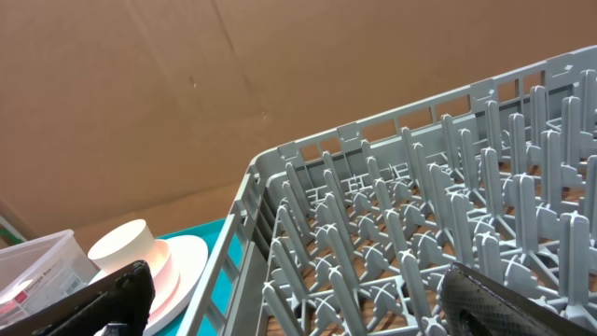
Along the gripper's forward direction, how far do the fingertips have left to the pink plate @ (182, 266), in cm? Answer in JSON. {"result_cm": 23.6}
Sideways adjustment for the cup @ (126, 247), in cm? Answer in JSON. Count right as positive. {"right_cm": -20.9}
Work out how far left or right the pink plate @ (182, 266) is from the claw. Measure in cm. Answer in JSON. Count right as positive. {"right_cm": -15.2}
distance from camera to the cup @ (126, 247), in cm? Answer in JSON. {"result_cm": 36.8}
